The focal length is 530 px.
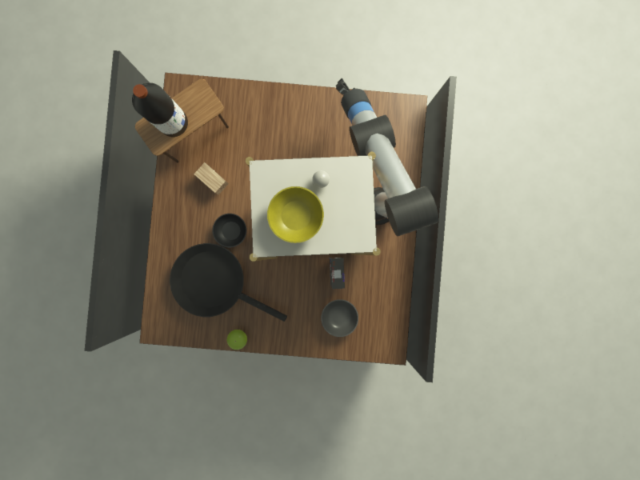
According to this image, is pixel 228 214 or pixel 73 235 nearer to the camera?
pixel 228 214

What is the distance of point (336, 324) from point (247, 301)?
0.304 metres

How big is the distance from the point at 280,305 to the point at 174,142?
62.0 cm

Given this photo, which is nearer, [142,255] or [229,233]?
[229,233]

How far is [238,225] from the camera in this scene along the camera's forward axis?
5.839ft

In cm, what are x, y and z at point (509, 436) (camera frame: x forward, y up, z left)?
(260.4, -95.6, -92.1)

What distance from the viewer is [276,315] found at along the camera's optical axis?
1710 mm

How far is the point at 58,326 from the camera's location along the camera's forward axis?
258.8 centimetres

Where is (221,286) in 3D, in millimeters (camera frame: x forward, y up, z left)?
(1775, -153, 328)

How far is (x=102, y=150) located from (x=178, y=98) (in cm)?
121.1

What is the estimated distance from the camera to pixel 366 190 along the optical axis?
1119 millimetres

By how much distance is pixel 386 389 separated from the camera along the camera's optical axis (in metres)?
2.601

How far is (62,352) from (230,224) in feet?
4.521

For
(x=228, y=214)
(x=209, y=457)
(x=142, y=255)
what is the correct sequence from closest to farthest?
(x=228, y=214) < (x=142, y=255) < (x=209, y=457)

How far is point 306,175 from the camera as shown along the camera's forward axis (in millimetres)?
1118

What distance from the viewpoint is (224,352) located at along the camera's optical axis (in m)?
2.595

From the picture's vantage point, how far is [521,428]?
2.605 metres
